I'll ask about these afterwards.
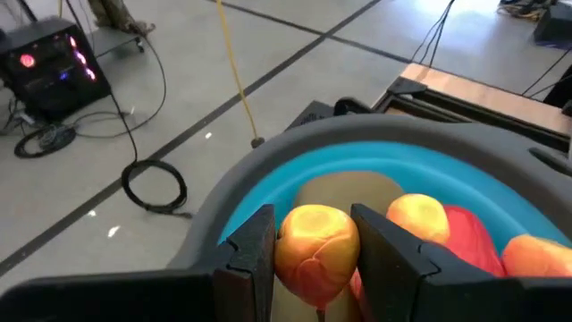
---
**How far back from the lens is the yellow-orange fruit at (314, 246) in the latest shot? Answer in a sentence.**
The distance between the lens and the yellow-orange fruit at (314, 246) in the latest shot is 0.09 m.

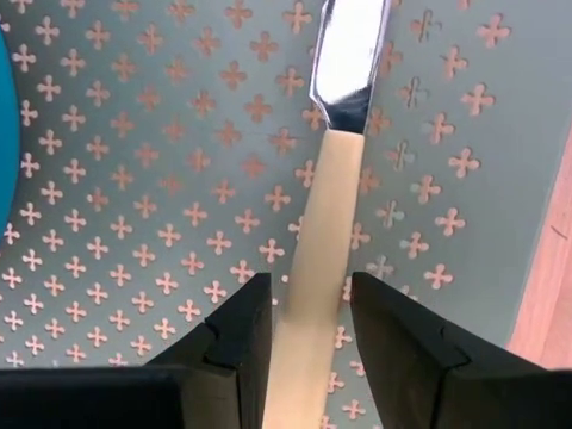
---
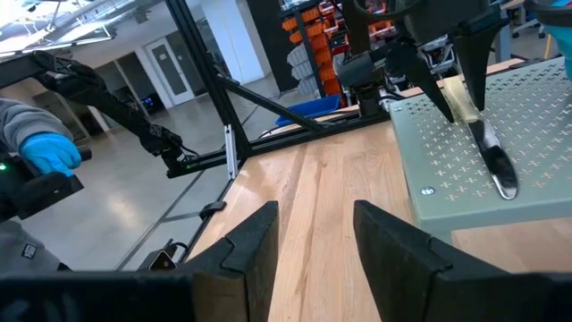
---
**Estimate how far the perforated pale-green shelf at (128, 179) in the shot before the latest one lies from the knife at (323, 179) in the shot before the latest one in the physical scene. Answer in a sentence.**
The knife at (323, 179) in the shot before the latest one and the perforated pale-green shelf at (128, 179) in the shot before the latest one sit about 0.05 m from each other.

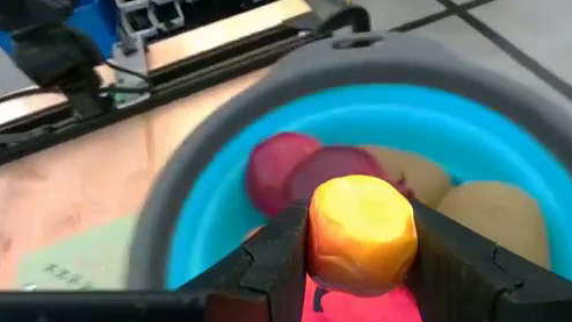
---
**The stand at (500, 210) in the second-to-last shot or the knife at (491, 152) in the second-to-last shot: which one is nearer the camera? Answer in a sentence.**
Of the stand at (500, 210) in the second-to-last shot and the knife at (491, 152) in the second-to-last shot, the one in front from the camera's view is the stand.

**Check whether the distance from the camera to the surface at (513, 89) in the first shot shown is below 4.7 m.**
Yes.

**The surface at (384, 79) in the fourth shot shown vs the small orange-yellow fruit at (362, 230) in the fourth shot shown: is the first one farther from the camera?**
Yes.

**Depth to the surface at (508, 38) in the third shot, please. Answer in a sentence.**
Looking through the camera, the surface at (508, 38) in the third shot is about 2.21 m away.

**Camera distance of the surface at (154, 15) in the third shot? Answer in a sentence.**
The photo places the surface at (154, 15) in the third shot at a depth of 4.87 m.

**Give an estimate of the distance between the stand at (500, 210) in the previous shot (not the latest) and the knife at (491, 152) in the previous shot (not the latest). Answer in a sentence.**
The stand at (500, 210) in the previous shot (not the latest) and the knife at (491, 152) in the previous shot (not the latest) are 0.06 m apart.

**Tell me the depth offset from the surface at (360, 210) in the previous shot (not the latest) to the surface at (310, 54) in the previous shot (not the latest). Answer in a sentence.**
Taking the surface at (360, 210) in the previous shot (not the latest) as the reference, the surface at (310, 54) in the previous shot (not the latest) is farther away by 2.51 m.

